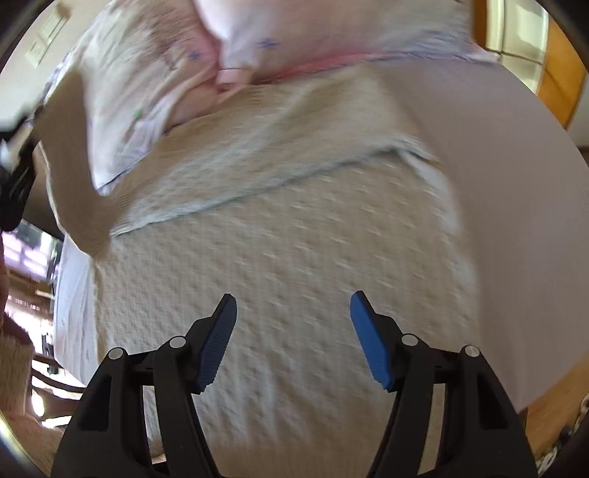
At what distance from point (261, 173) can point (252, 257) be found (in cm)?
7.8

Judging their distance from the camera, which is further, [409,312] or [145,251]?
[145,251]

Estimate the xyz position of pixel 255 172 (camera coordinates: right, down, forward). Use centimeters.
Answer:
(-3.8, -6.8, 20.4)

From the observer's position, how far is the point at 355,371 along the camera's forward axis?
0.132 meters

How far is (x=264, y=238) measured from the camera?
0.185 metres

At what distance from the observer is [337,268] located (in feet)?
0.528

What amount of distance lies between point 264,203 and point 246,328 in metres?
0.106

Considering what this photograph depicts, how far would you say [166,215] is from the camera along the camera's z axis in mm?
223

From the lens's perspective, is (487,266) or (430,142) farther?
(430,142)

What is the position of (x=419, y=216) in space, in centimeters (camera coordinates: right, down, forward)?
(9.3, -2.2, 15.4)

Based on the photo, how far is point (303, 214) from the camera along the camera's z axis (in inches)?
7.15

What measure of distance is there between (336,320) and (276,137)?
17.6cm

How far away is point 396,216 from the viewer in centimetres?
15.9

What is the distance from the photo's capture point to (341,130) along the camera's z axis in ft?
0.635

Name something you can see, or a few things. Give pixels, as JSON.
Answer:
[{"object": "cream cable-knit sweater", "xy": [287, 257]}, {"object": "lilac bed sheet", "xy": [508, 191]}]

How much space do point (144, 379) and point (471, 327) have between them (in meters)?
0.189

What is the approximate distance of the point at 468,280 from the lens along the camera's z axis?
0.421 ft

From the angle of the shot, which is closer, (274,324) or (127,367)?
(127,367)
